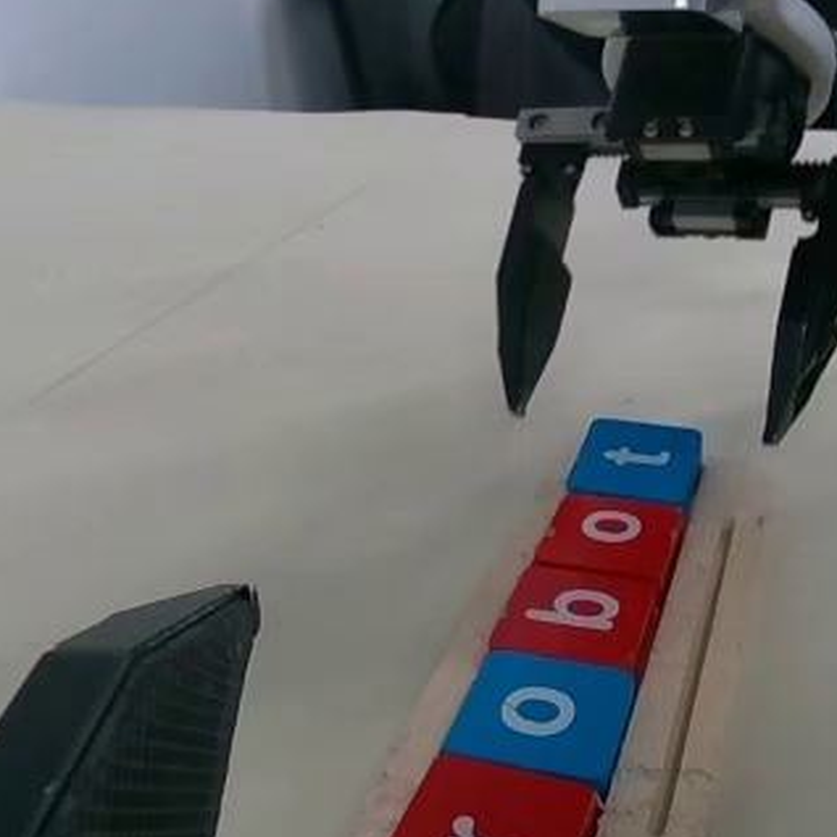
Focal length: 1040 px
[request] Let me know the depth of the blue block seen at (538, 714). (in millimetres) Reply in plain English.
[reply] Relative to the camera, the blue block seen at (538, 714) sits at a depth of 189 millimeters.
[request] How much jaw opening does the blue block seen at (538, 714) require (millimetres)? Reply in plain English.
[reply] Measured across, the blue block seen at (538, 714) comes to 30 millimeters.
